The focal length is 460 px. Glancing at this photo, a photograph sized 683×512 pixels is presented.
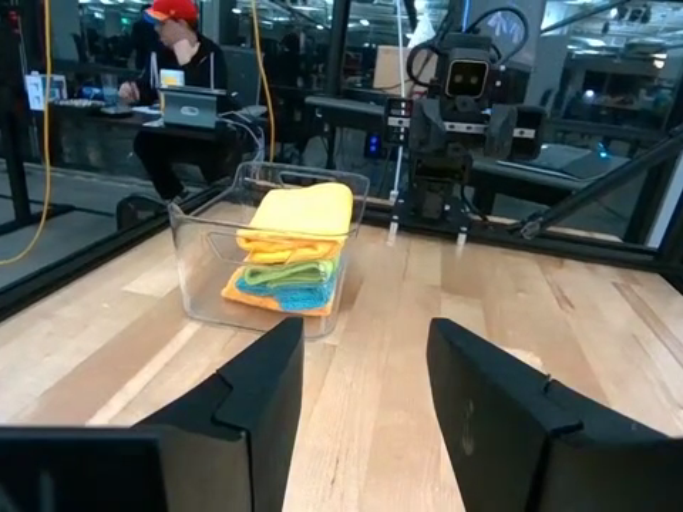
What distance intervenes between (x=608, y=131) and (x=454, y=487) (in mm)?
3467

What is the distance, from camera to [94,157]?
10.856 feet

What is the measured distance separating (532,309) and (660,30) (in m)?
3.340

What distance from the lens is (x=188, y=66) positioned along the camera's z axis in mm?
2055

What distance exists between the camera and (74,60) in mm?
2961

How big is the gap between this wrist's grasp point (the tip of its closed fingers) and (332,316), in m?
0.350

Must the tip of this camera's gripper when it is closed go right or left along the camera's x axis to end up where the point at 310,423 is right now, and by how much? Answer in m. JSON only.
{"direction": "left", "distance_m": 0.029}

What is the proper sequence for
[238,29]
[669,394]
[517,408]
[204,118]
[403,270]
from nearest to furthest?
[517,408] < [669,394] < [403,270] < [204,118] < [238,29]

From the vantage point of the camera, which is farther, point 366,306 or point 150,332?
point 366,306

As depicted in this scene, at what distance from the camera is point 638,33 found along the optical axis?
2945mm

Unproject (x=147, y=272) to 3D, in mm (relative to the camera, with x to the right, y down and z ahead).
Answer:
(-222, 19, 518)

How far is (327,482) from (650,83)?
3623 mm

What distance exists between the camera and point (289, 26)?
2.776m

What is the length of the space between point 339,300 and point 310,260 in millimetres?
62

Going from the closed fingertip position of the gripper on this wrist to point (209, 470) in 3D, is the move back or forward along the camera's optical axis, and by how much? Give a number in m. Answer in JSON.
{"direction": "back", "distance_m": 0.067}

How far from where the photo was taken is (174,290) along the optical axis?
1.580ft

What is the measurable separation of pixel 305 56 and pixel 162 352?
2.774 m

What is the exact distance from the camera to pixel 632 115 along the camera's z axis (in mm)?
3090

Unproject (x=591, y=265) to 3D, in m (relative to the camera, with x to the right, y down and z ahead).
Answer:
(0.363, 0.014, 0.678)

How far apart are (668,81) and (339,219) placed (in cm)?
348.4

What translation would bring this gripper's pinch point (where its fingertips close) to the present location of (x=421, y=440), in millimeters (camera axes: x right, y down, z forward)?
(49, 108, 210)

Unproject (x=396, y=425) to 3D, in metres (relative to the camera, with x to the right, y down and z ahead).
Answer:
(0.039, 0.123, 0.331)

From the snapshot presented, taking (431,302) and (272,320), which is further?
(431,302)

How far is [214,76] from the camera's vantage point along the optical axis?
83.64 inches

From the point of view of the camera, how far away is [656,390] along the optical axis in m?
0.399

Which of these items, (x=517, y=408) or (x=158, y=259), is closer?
(x=517, y=408)

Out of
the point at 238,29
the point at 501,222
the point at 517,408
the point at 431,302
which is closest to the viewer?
the point at 517,408
